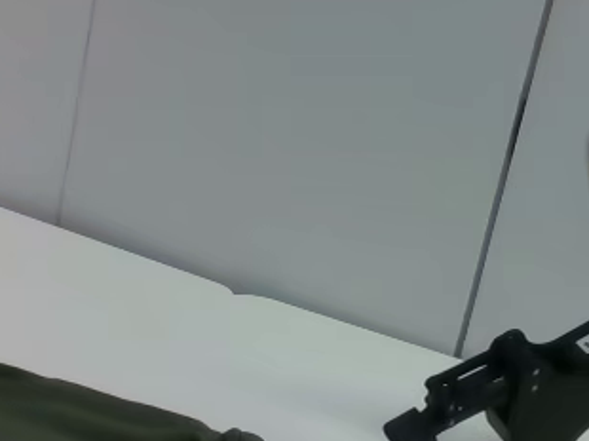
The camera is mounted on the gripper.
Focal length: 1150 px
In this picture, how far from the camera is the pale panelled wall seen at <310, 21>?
92.5 cm or so.
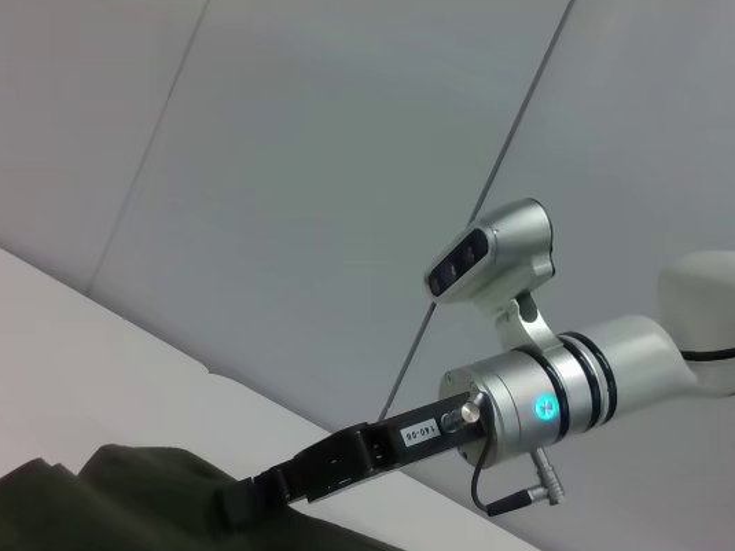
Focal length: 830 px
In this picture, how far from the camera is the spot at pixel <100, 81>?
97.8 cm or so.
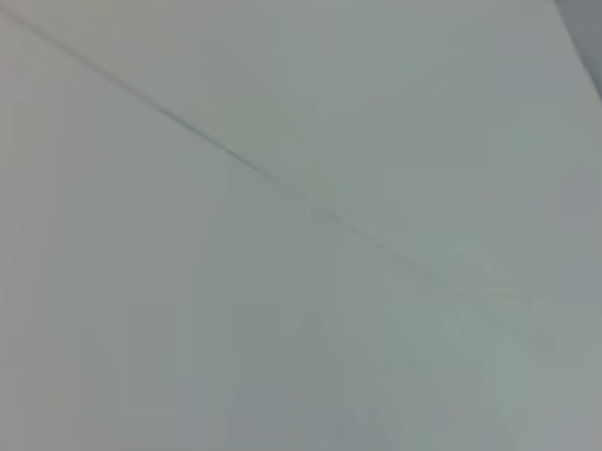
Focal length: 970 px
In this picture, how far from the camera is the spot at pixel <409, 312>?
39.7 cm or so.
